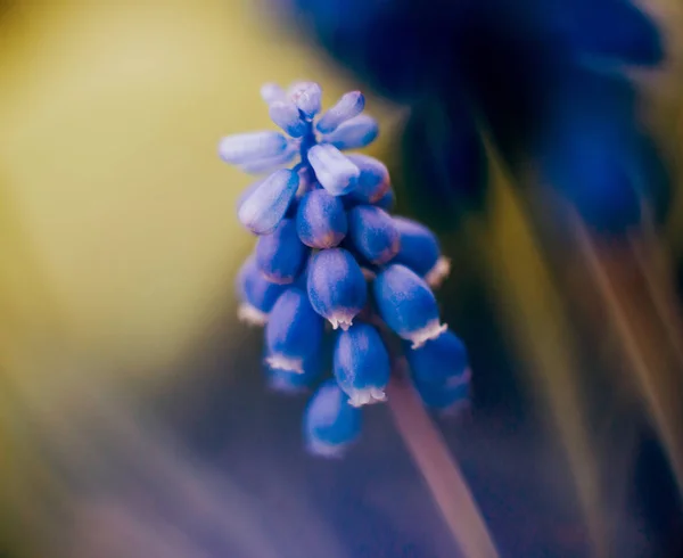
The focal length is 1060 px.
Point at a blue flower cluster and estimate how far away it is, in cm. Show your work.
Location: (338, 267)
Edge pixels: (277, 85), (379, 400)
Size in pixels = sqrt((379 - 277)^2 + (400 - 85)^2) = 331 px
Physical size ≈ 2.3 cm
Depth = focal length * physical size / size in pixels = 1060 * 2.3 / 331 = 7.4 cm
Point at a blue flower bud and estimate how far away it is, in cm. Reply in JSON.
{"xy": [293, 331], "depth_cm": 7.4}
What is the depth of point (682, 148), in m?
0.083
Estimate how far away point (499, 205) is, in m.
0.088
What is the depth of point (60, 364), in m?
0.092
